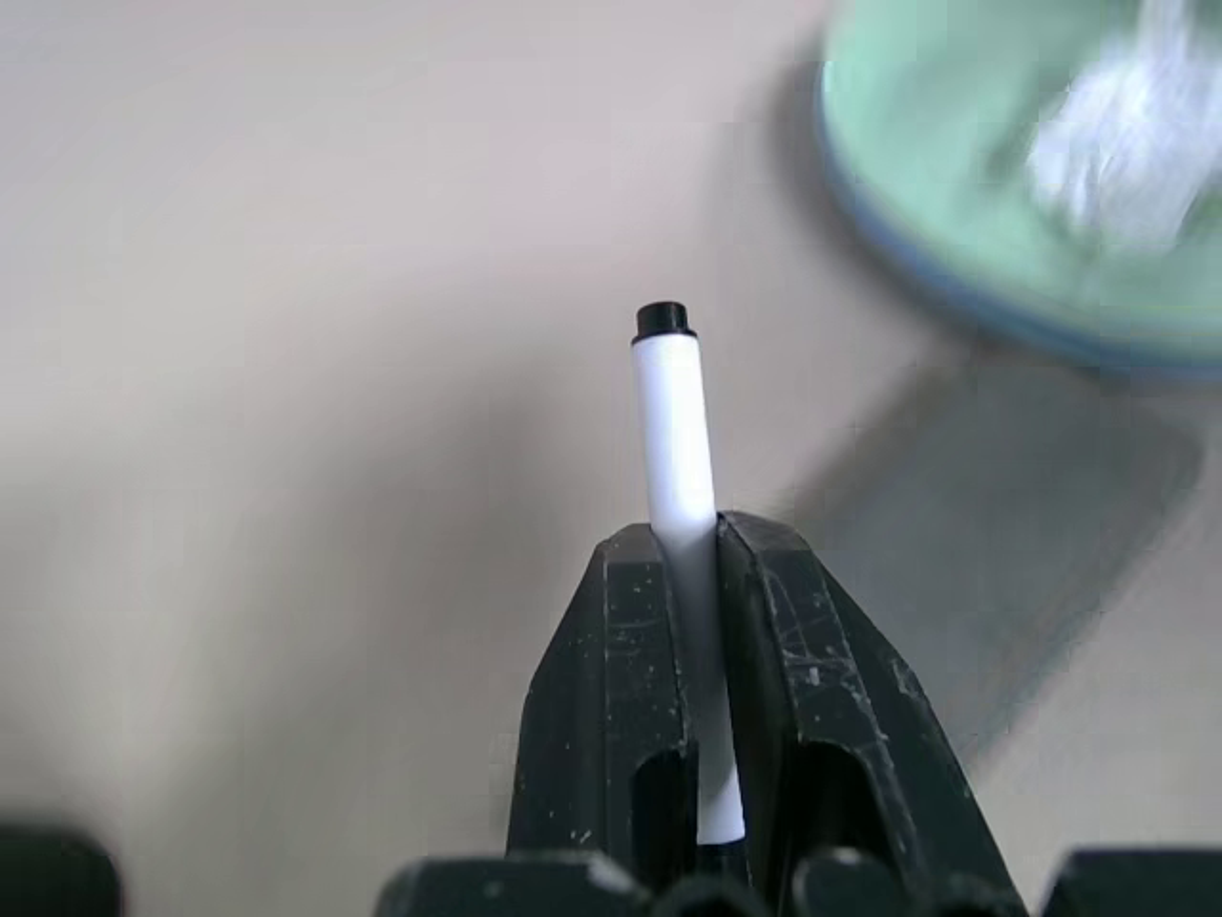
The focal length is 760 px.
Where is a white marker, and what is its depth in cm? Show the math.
Pixel: (669, 381)
Endpoints: (661, 302), (716, 844)
Size in pixels = √((716 - 661)² + (844 - 302)²) = 545 px
Real size ≈ 6.6 cm
Depth = focal length × real size / size in pixels = 760 × 6.6 / 545 = 9.2 cm
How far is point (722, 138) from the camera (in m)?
0.273
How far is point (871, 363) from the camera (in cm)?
22.5
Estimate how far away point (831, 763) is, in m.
0.060
